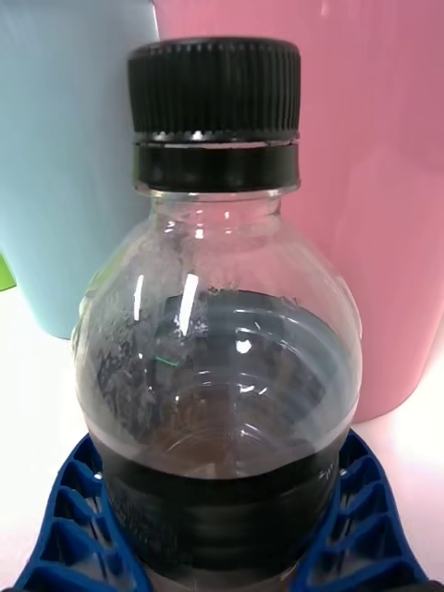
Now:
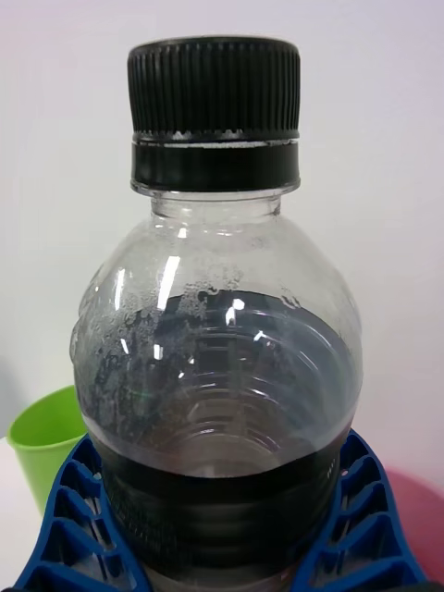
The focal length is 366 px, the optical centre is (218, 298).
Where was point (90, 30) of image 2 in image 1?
out of view
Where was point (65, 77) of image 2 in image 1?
out of view
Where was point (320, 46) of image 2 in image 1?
out of view
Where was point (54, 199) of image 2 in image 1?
out of view
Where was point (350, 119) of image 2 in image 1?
out of view
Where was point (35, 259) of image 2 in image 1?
out of view
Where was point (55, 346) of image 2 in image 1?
out of view
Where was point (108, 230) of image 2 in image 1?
out of view
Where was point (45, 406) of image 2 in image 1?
out of view
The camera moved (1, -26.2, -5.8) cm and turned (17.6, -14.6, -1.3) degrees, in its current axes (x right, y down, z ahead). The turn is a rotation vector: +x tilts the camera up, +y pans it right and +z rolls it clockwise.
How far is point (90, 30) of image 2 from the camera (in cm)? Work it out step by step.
In image 1: out of view, so can't triangulate
Estimated depth ≈ 40.1 cm
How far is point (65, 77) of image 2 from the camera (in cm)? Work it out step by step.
In image 1: out of view, so can't triangulate
Estimated depth ≈ 43.3 cm
